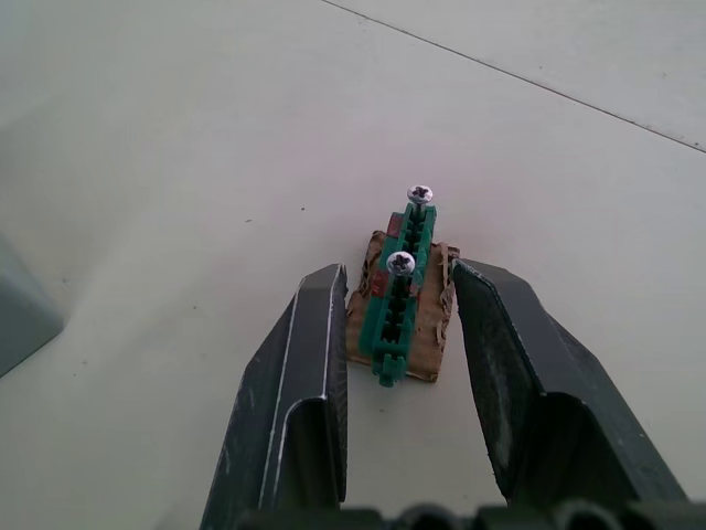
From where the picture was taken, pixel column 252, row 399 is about 62 mm away.
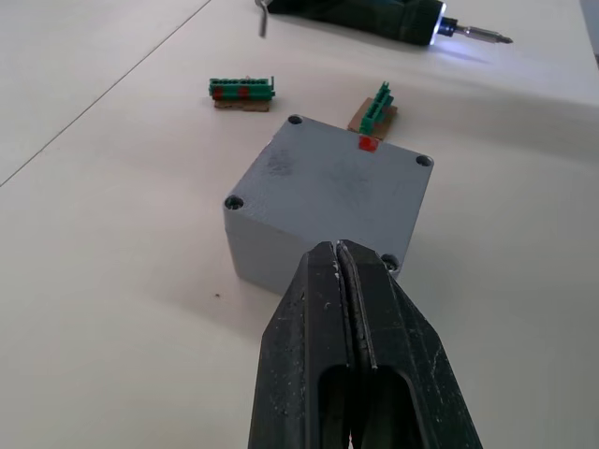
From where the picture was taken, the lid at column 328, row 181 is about 146 mm away.
